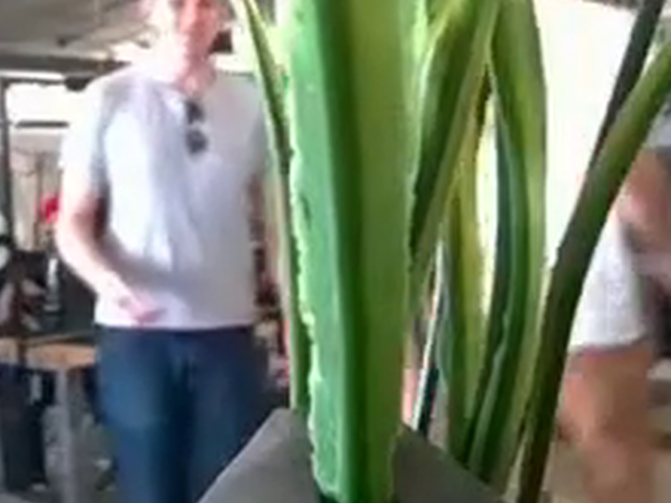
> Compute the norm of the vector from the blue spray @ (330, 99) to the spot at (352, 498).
~3 centimetres
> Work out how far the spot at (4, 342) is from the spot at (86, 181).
~161 centimetres
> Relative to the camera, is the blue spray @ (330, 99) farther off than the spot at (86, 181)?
no
